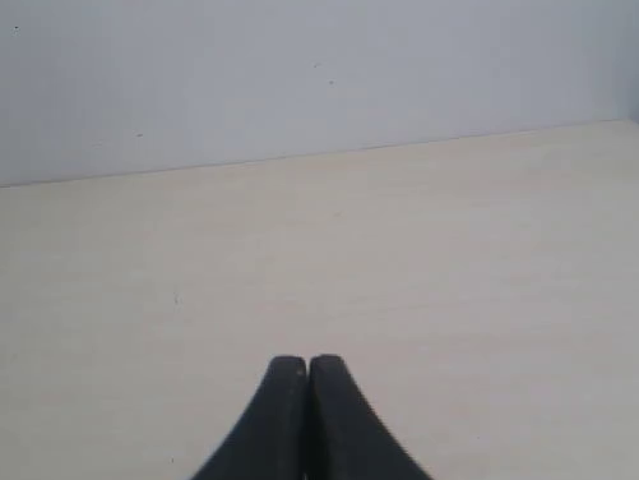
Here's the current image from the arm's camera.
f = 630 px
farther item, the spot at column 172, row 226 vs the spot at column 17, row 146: The spot at column 17, row 146.
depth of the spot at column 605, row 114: 679 mm.
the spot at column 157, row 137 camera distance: 649 mm.
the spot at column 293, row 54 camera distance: 616 mm.
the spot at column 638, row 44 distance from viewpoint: 644 mm.
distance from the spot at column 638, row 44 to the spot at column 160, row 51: 478 mm.
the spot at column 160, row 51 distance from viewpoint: 606 mm.
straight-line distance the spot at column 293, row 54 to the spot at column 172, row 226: 209 mm.
